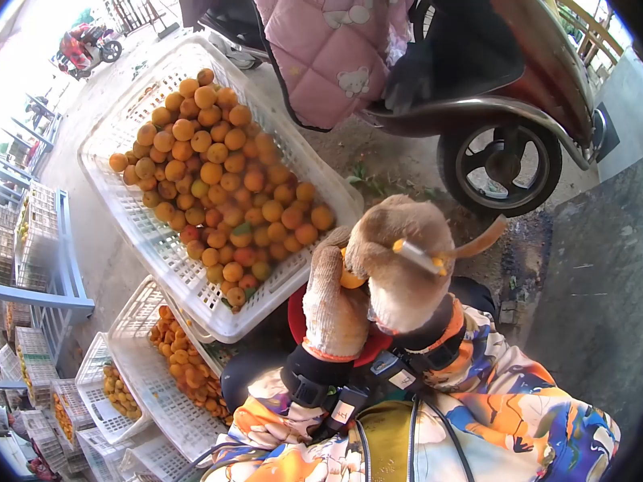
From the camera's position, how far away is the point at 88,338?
92.2 centimetres

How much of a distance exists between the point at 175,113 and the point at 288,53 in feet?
0.989

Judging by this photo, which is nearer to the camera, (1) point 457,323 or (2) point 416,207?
(2) point 416,207

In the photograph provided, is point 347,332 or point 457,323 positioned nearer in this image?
point 457,323

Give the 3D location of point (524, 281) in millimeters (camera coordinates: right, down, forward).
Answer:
(808, 162, 723)

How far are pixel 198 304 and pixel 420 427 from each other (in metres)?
0.421

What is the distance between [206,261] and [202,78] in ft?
1.391

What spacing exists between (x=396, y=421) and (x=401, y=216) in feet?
0.873

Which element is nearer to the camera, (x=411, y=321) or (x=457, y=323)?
(x=411, y=321)

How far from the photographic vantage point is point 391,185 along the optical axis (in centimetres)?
84.4

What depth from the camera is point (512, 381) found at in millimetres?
177

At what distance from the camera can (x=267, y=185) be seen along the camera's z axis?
0.562 metres

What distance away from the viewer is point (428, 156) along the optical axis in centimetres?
86.1

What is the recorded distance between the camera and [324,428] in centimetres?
26.7

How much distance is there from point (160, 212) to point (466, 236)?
939 millimetres

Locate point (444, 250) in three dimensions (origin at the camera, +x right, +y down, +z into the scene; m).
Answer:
(0.083, 0.006, 0.151)

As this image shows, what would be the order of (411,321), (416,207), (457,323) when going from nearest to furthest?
(416,207)
(411,321)
(457,323)

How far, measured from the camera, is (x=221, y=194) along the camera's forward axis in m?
0.535

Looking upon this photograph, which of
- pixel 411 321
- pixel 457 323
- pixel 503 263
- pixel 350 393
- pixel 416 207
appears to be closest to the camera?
pixel 416 207

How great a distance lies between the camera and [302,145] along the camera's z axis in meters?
0.395

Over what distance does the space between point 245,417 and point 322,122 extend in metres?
0.585

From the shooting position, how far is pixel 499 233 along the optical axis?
75.4 cm

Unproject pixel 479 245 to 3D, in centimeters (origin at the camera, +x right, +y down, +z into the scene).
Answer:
(55.9, 1.8, 74.1)
